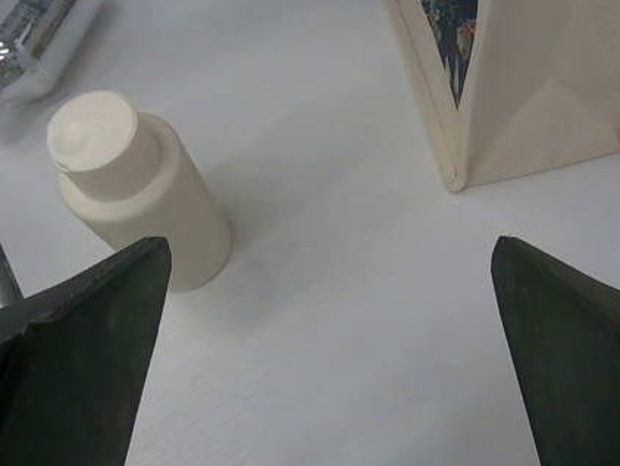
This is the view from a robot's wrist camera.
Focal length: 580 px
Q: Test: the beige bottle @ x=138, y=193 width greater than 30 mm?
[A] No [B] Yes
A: B
